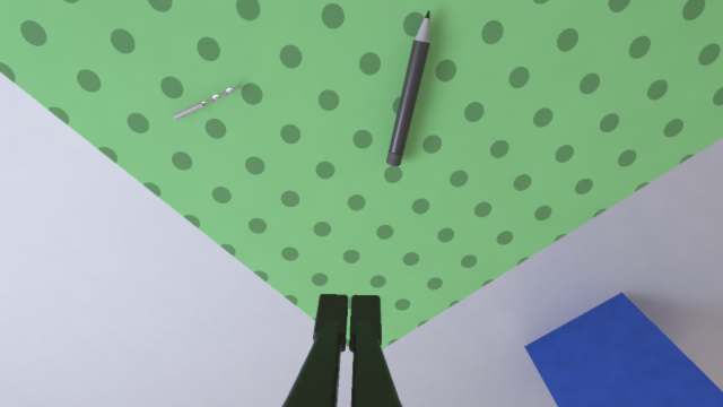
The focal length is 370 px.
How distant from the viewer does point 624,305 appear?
1608 mm

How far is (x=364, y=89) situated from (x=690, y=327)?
7.507 feet

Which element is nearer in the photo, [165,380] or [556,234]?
[556,234]

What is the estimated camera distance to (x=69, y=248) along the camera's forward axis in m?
1.394

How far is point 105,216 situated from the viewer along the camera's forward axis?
1.342m

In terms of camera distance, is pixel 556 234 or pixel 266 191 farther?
pixel 556 234

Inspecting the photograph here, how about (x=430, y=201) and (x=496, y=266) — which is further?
(x=496, y=266)

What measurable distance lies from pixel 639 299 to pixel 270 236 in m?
1.939

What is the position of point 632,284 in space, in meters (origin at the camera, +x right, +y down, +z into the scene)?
(1.201, 0.359, 1.639)

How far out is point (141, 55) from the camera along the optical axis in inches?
10.99

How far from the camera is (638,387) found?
137.7 cm

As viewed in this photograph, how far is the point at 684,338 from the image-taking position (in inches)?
71.81

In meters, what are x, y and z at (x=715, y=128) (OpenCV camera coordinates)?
(0.319, -0.068, 0.333)

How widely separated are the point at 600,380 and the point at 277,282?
1.631m

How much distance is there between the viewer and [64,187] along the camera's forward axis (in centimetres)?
128.2

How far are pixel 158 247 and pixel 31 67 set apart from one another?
4.200 feet

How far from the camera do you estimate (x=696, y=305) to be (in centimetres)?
172.4

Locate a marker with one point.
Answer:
(409, 93)
